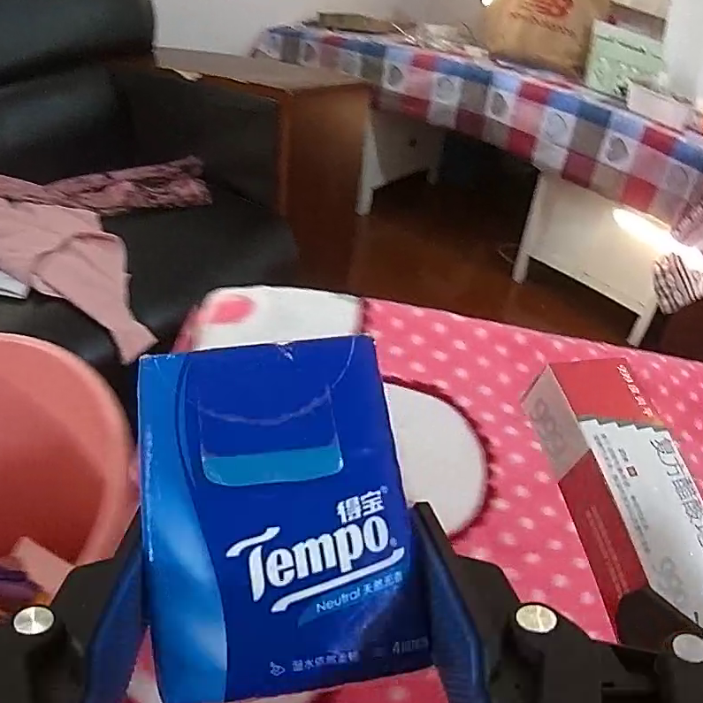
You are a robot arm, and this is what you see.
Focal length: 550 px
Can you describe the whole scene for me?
A gripper is holding a blue pack of Tempo tissues over a pink surface with white dots, with a red and white box lying to the right and a pinkish-red bin to the left. Behind that are a black chair with pink clothing on it, a brown wooden cabinet and a long table with a checked cloth.
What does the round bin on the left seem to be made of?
Plastic, by the look of it.
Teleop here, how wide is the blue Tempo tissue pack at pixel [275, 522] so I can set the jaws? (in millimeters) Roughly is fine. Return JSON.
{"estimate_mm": 52}
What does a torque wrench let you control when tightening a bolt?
How much turning force is applied.
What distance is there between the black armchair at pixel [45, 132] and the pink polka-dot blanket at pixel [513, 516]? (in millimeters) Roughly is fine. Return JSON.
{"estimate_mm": 963}
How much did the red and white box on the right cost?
The photo can't tell me that.
